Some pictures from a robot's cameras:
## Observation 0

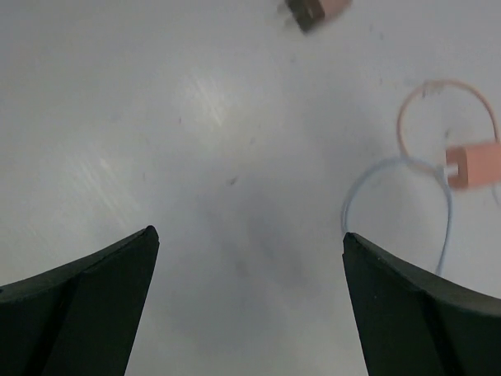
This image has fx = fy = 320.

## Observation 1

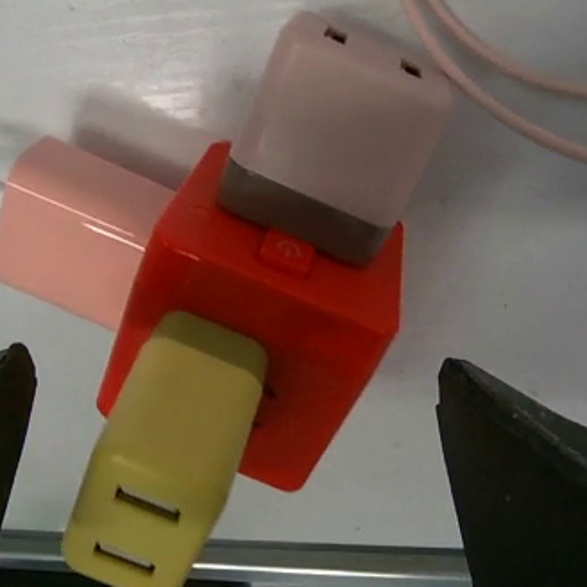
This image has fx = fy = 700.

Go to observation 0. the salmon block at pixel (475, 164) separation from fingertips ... 268 mm
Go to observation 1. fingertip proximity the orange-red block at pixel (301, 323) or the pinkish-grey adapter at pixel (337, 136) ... The orange-red block
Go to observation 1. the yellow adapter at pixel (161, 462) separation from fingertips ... 32 mm
